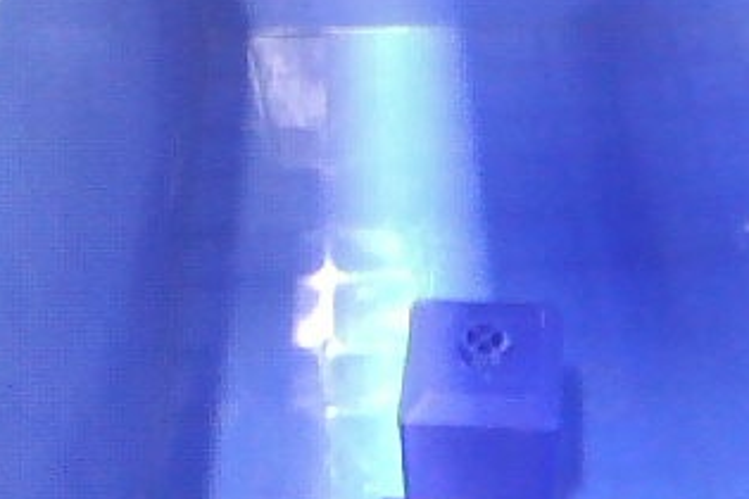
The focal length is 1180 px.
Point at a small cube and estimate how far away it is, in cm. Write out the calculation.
Location: (481, 407)
Edges: (400, 416), (561, 423)
Apparent size = sqrt((561 - 400)**2 + (423 - 416)**2) = 161 px
Physical size ~ 4.4 cm
Distance from the camera = focal length * physical size / apparent size = 1180 * 4.4 / 161 = 32.2 cm
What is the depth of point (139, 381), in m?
0.379
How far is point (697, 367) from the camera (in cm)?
42.1
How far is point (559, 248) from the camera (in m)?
0.458
